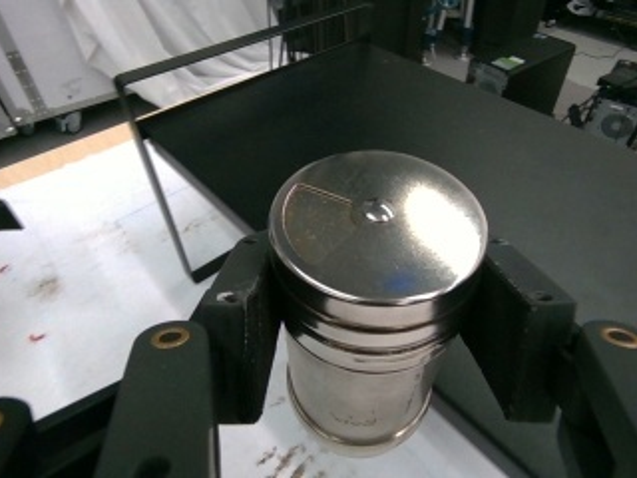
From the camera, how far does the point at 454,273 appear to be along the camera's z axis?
6.7 centimetres

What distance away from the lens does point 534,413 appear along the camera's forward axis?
0.246ft

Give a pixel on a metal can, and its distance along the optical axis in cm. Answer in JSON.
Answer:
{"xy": [375, 299], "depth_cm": 6.4}

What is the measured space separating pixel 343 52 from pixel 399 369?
1.090ft

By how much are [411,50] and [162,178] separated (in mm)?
1857

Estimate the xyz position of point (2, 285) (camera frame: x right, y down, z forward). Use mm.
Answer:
(-279, 41, 386)

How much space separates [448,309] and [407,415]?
3.5cm

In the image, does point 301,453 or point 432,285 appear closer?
point 432,285

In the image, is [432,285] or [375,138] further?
[375,138]

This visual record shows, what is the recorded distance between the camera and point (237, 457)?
276 millimetres

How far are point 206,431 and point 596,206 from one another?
229 mm

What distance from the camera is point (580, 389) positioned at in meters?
0.064

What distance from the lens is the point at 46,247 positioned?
0.417 m

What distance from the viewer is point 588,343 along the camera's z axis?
6.2 cm

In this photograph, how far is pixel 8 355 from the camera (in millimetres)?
335

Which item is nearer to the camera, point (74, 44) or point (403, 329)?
point (403, 329)

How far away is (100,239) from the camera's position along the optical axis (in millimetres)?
422

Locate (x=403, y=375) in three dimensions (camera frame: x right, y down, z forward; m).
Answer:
(0.015, 0.024, 0.077)
